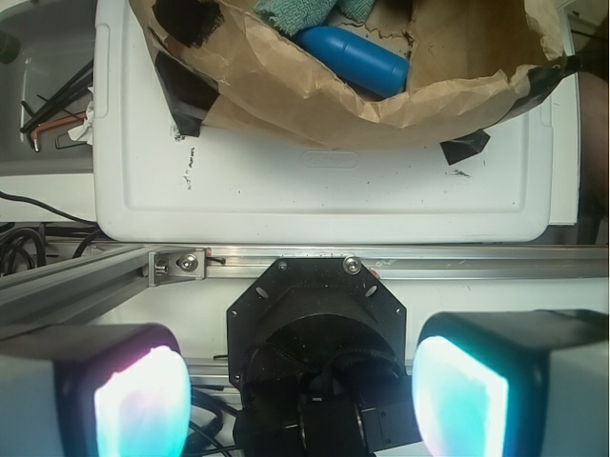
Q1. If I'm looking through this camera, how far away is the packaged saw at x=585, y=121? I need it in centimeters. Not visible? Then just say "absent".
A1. absent

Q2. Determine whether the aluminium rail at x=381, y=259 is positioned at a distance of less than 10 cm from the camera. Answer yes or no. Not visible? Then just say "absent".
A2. no

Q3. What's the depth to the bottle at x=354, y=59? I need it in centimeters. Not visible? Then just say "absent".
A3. 25.0 cm

